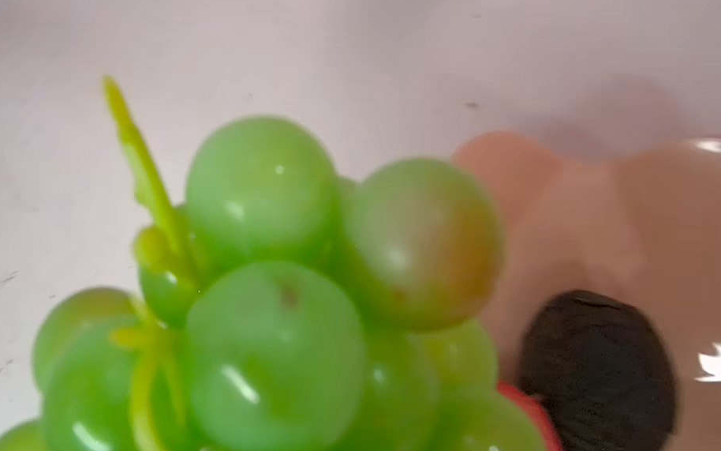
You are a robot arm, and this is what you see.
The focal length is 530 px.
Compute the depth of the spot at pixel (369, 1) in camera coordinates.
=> 35.8 cm or so.
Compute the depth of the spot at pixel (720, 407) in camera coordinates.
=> 28.0 cm or so.
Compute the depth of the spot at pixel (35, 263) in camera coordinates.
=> 29.8 cm or so.
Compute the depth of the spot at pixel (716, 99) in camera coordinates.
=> 34.4 cm or so.
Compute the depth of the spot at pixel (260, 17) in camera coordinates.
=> 35.3 cm or so.
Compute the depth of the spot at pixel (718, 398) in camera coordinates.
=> 28.1 cm or so.
